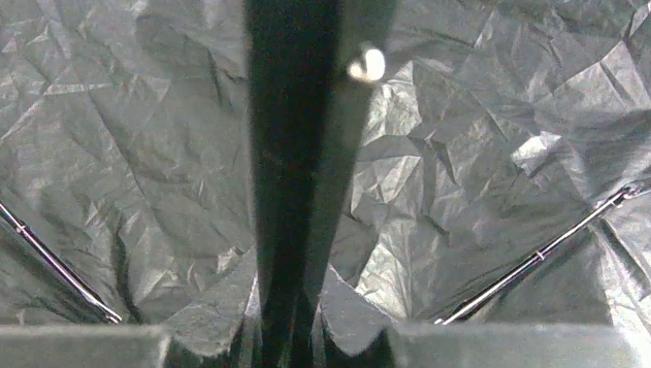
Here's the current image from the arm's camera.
1. how about the spot at [76, 246], is it farther than 10 cm from the camera
Write 1 for yes and 0 for no.
1
2. Find the depth of the spot at [121, 147]. Roughly is fine.
28 cm
3. Work out how far the spot at [405, 314] is from the camera's viewpoint. Roughly is fine.
25 cm
4. What's the distance to the spot at [153, 4] from the camera position? Roughly is fine.
32 cm
